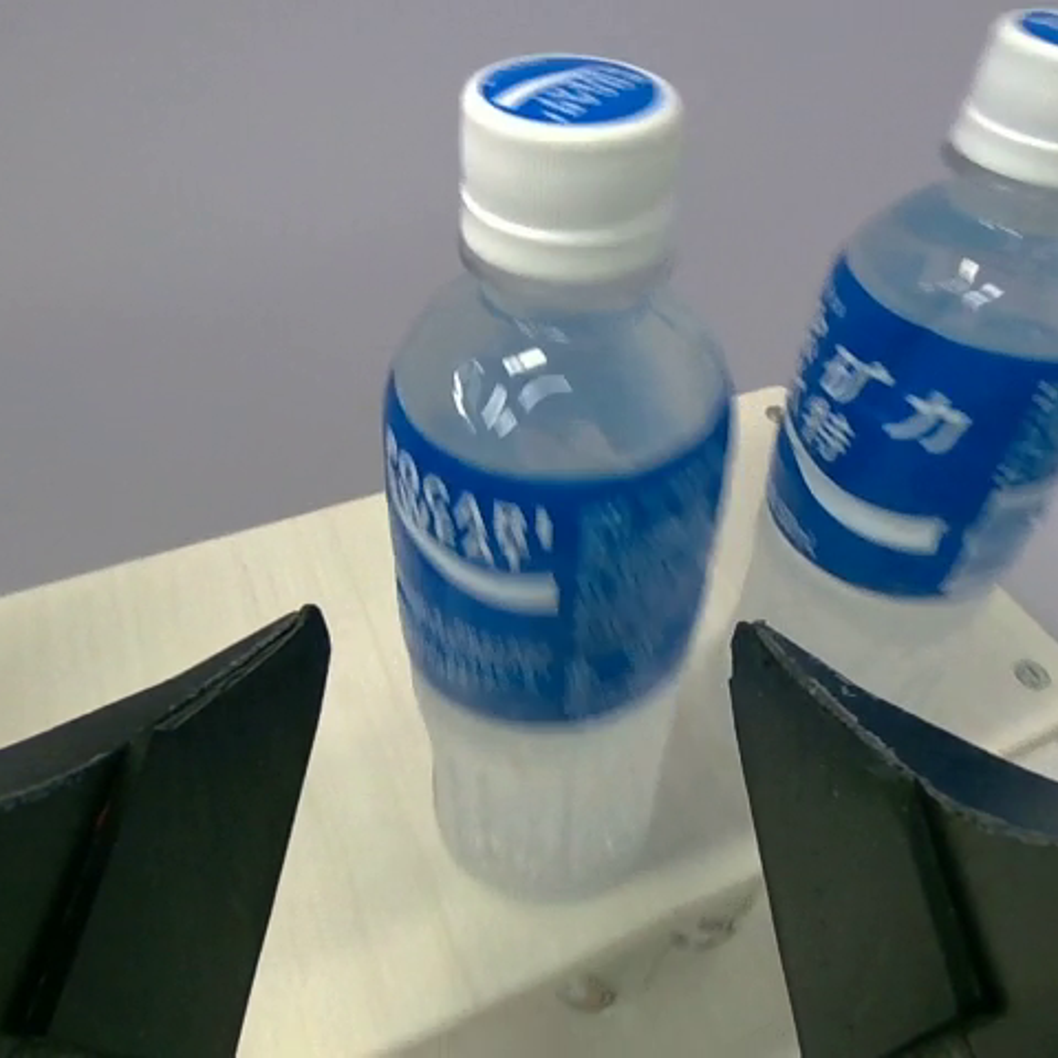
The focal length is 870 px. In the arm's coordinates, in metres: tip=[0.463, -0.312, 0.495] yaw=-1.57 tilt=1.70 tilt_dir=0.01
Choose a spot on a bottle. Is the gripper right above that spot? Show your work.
Bottle: pixel (556, 406)
Going straight down, the gripper lands at: (526, 637)
Gap right in the picture ≈ 0.003 m
Gap up in the picture ≈ 0.013 m
Picture right, in the arm's axes = (cos(yaw), sin(yaw)) = (cos(-1.57), sin(-1.57)) = (0.001, -1.000)
Picture up, in the arm's axes = (-sin(yaw), cos(yaw)) = (1.000, 0.001)
Move = gap right * picture right + gap up * picture up = 0.003 * (0.001, -1.000) + 0.013 * (1.000, 0.001) = (0.013, -0.003) m
Goal = tip + move = (0.463, -0.312) + (0.013, -0.003) = (0.476, -0.315) m
Distance to move = sqrt(0.013^2 + (-0.003)^2) = 0.013 m
Lined up (within 0.02 m)? 0.013 < 0.02, so yes
